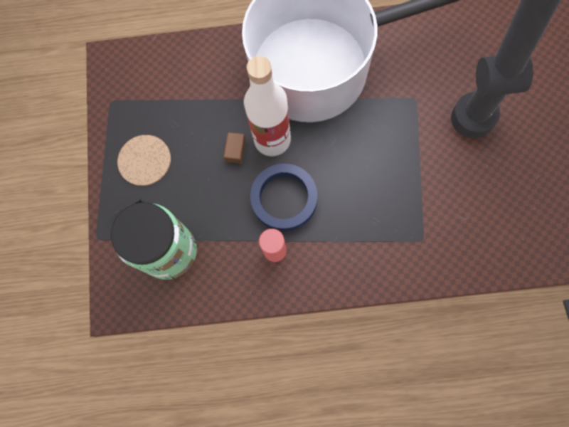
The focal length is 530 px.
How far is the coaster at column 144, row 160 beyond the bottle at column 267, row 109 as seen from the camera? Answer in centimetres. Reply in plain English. Taking the bottle at column 267, row 109 as the reference, the coaster at column 144, row 160 is farther away by 15.6 centimetres.
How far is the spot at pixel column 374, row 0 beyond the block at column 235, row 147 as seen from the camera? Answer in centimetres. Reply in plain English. Taking the block at column 235, row 147 as the reference, the spot at pixel column 374, row 0 is farther away by 93.7 centimetres.
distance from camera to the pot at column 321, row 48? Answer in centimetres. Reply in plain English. The pot at column 321, row 48 lies at roughly 90.5 centimetres from the camera.
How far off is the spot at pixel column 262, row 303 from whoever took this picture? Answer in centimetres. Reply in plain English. The range from the camera to the spot at pixel column 262, row 303 is 80.9 centimetres.
